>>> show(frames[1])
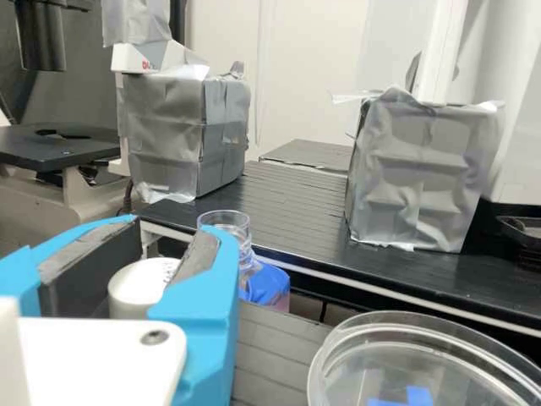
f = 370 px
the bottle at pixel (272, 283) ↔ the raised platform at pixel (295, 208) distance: 0.128 m
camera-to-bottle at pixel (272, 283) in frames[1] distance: 0.243 m
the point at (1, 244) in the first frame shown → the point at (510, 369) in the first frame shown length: 0.559 m
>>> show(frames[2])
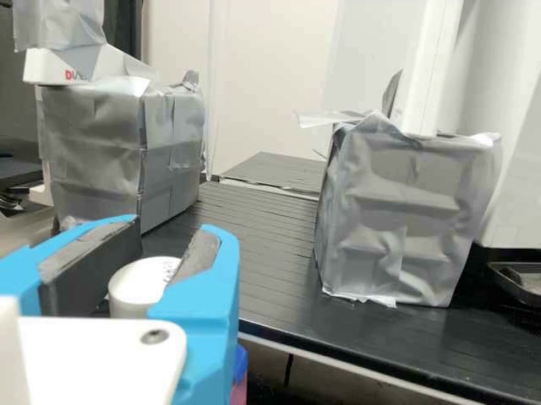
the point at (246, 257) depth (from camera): 0.285 m
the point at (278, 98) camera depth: 1.012 m
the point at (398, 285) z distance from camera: 0.244 m
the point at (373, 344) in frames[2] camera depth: 0.203 m
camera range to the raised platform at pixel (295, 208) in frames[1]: 0.360 m
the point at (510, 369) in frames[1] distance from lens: 0.174 m
